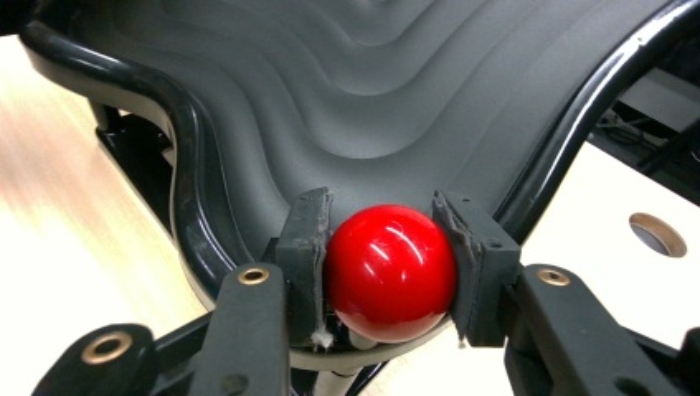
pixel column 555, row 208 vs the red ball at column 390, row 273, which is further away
Pixel column 555, row 208
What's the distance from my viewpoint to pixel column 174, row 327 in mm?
198 millimeters
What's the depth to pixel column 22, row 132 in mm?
268 millimeters
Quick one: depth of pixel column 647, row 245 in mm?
322 millimeters
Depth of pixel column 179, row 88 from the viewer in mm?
154 millimeters
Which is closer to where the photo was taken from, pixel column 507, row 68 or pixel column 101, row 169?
Pixel column 507, row 68
